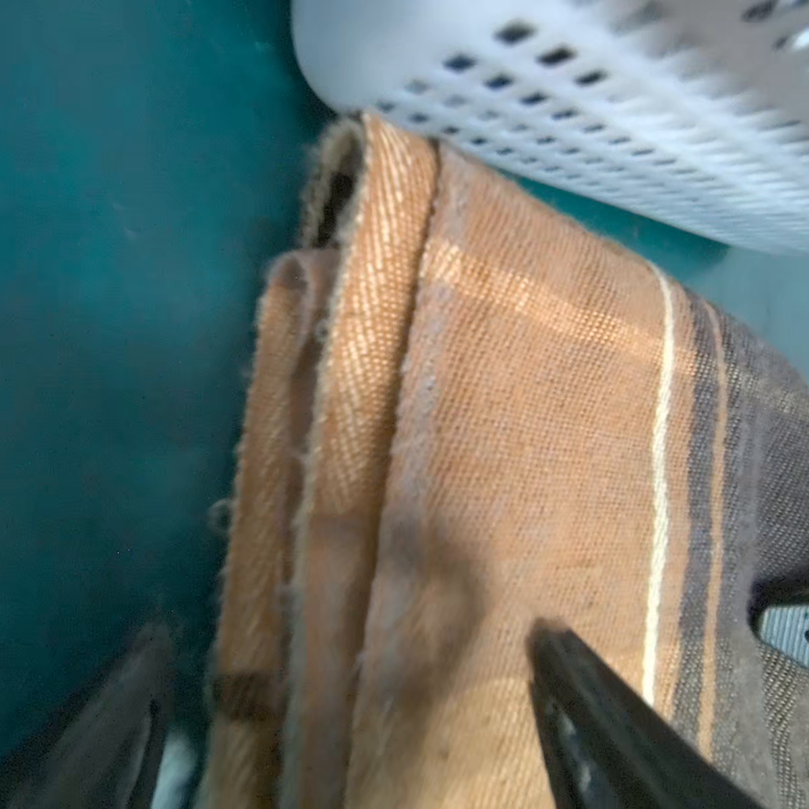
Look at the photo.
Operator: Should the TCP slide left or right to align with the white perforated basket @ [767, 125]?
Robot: Right!
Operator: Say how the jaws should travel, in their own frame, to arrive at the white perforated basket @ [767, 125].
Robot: 9.0 cm to the right / 9.3 cm up / 5.2 cm forward
